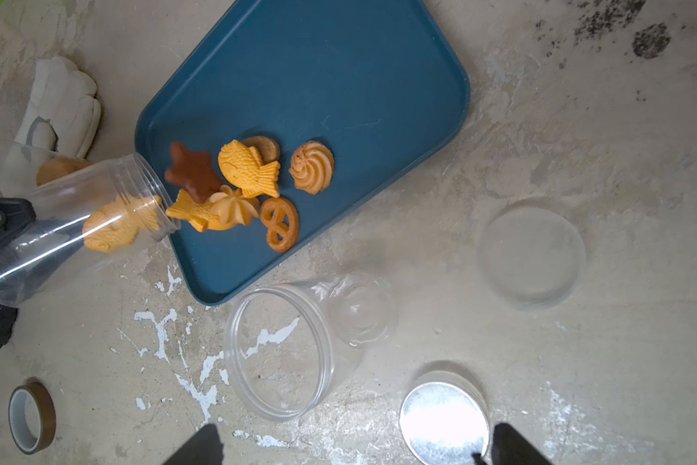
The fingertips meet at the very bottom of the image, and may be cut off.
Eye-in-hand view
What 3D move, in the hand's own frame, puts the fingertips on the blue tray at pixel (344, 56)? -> left 1.0 cm; up 11.5 cm; forward 24.6 cm
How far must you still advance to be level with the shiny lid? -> 9.7 cm
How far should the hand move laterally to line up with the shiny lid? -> right 6.5 cm
